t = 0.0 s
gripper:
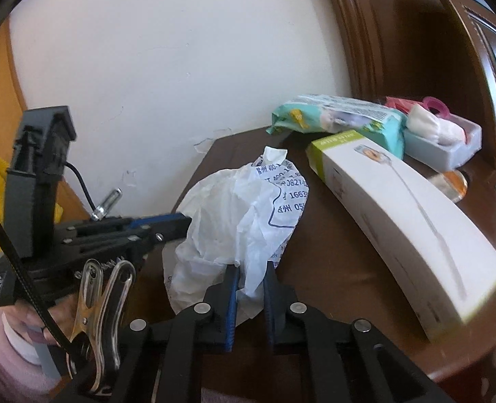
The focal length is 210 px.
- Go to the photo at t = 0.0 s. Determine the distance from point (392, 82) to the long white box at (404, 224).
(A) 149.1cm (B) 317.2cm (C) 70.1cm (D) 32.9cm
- (D) 32.9cm
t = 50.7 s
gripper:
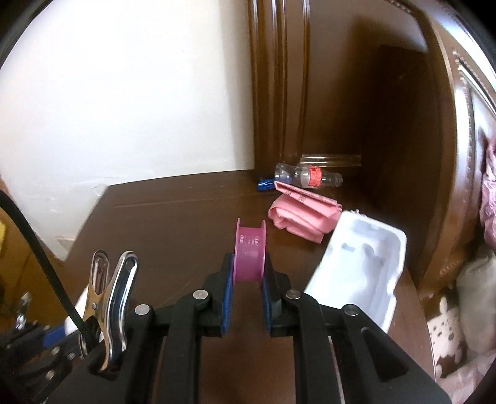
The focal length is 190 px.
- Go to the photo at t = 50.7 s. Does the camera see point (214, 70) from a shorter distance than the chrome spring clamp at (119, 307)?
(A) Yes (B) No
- (B) No
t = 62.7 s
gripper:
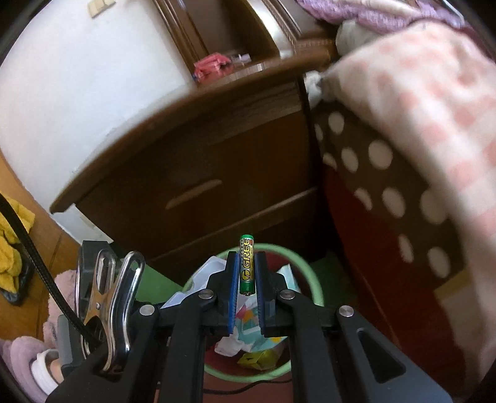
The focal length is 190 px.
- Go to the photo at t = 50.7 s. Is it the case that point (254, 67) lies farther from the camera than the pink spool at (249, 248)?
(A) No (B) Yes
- (B) Yes
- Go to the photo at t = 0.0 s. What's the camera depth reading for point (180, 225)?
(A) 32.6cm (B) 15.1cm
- (B) 15.1cm
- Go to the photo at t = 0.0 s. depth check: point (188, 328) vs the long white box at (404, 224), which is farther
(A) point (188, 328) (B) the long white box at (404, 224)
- (B) the long white box at (404, 224)
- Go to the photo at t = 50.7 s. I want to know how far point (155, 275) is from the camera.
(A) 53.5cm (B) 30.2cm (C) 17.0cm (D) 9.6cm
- (C) 17.0cm
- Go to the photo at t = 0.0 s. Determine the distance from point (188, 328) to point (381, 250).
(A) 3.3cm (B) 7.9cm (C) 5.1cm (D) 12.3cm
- (D) 12.3cm
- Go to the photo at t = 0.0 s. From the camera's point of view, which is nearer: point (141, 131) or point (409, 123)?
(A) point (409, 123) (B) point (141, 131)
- (A) point (409, 123)
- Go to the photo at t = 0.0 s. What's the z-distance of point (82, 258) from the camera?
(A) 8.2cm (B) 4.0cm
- (A) 8.2cm
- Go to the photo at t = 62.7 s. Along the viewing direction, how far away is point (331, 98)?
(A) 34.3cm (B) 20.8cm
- (B) 20.8cm
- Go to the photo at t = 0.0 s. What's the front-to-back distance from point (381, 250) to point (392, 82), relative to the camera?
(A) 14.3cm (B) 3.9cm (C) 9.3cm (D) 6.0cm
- (A) 14.3cm
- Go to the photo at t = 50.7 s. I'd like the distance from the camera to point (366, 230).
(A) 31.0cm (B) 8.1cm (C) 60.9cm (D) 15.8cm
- (D) 15.8cm
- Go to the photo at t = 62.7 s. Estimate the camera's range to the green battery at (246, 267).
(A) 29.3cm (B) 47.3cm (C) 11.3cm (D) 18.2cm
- (C) 11.3cm
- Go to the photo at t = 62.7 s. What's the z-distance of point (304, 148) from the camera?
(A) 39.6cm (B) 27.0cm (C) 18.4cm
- (B) 27.0cm
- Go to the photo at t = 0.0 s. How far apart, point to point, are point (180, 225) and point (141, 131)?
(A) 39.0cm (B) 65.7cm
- (A) 39.0cm
